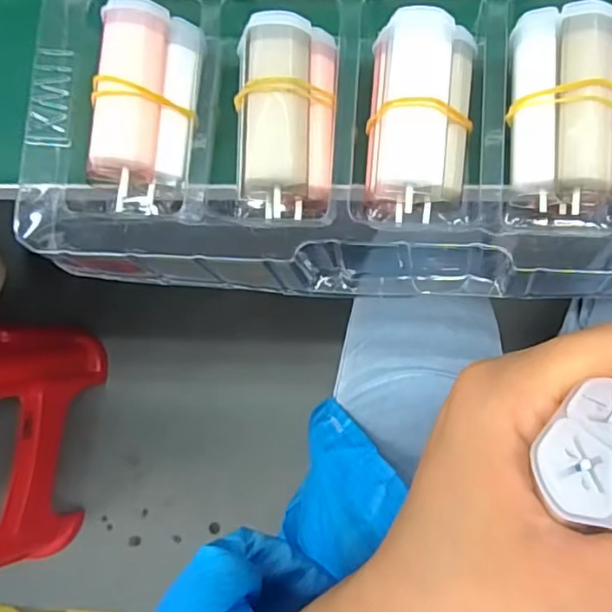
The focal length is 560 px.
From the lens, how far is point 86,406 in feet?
3.364

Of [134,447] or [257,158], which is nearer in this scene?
[257,158]

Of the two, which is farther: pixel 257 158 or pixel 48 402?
pixel 48 402

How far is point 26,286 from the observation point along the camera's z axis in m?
0.964

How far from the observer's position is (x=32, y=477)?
2.904ft

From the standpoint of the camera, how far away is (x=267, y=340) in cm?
98.1

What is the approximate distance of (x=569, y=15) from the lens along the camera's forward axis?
0.167 metres

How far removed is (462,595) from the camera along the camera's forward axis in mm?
138

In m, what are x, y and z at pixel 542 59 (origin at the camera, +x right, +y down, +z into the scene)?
(0.082, -0.085, 0.176)

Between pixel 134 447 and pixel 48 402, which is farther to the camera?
pixel 134 447

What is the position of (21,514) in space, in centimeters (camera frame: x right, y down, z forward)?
(-38.0, 28.5, 88.4)

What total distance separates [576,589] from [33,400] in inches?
35.03

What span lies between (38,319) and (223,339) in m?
0.282

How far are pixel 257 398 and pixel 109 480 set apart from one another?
0.267 metres

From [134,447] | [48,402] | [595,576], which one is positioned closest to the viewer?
[595,576]

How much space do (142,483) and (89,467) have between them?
90 mm

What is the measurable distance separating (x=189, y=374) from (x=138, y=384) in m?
0.087

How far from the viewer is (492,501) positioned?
137mm

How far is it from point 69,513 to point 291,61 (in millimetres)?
923

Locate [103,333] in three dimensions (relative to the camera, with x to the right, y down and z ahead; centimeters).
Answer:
(-32.7, 4.1, 102.7)

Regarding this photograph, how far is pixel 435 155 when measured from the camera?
0.188m

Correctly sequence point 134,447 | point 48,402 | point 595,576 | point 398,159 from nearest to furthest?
1. point 595,576
2. point 398,159
3. point 48,402
4. point 134,447

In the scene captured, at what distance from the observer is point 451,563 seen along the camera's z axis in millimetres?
141
